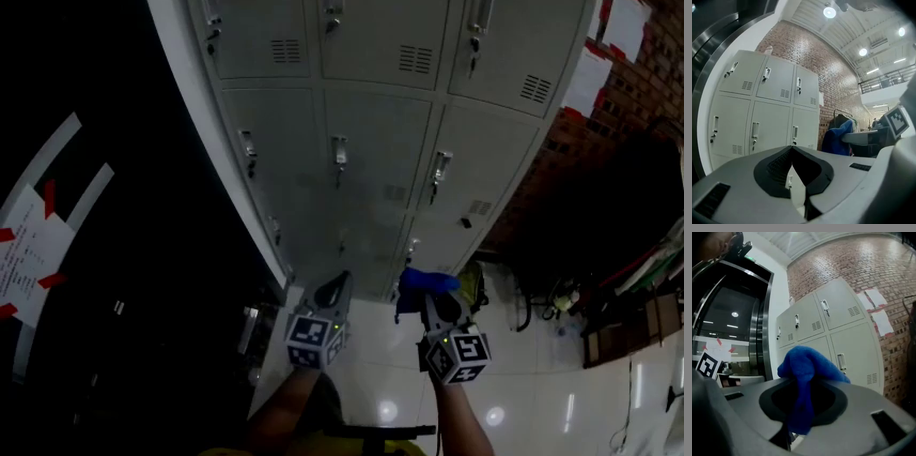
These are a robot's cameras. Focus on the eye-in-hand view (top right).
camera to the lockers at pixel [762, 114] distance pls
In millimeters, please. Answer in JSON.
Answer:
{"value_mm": 382}
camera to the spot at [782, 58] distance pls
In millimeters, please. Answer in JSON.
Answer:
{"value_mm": 963}
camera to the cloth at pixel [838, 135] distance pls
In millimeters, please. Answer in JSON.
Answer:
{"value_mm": 158}
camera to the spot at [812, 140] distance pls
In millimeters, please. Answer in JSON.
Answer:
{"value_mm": 581}
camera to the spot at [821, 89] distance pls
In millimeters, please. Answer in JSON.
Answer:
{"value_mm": 1367}
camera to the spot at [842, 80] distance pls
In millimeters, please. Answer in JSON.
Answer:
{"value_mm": 2097}
